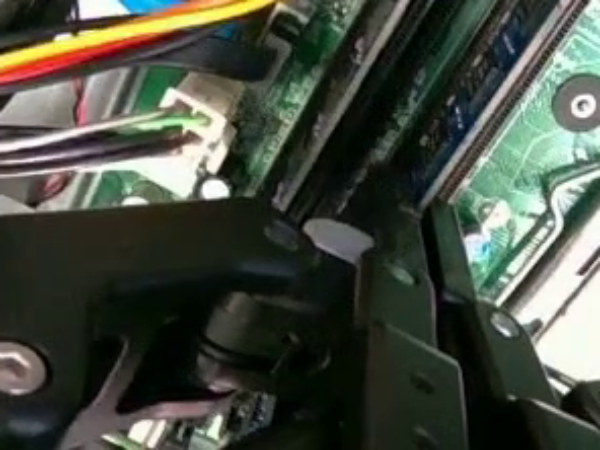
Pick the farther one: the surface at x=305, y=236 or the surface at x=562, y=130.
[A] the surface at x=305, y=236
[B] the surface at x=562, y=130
B
